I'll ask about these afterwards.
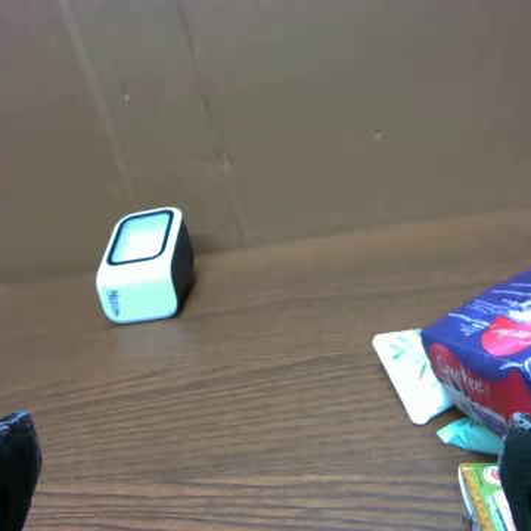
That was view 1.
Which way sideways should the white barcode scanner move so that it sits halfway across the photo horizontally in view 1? Right
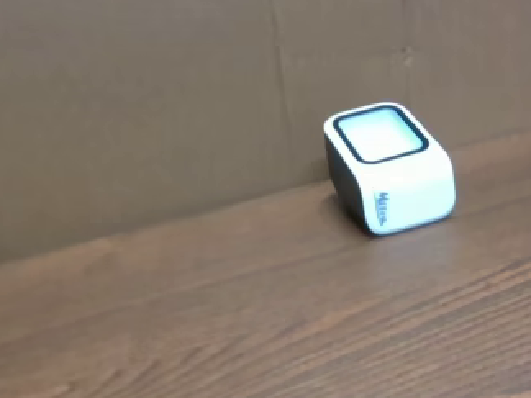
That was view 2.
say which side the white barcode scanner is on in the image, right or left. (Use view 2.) Right
